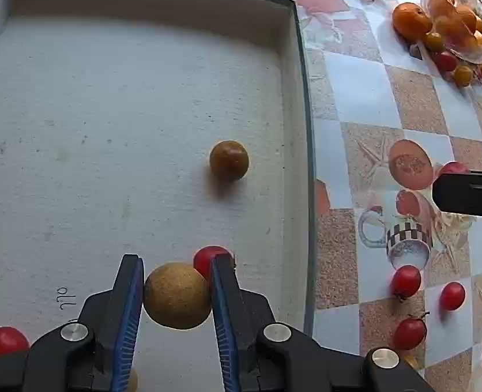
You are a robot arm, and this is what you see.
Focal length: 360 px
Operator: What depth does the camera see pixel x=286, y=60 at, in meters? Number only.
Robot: 0.237
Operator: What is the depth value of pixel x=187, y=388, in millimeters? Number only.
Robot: 173
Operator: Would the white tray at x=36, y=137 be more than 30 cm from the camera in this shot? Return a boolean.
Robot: False
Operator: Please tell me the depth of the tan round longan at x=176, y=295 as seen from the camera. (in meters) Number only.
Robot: 0.114
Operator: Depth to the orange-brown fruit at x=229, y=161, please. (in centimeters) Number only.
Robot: 19.2
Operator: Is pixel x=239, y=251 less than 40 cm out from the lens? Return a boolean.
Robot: True
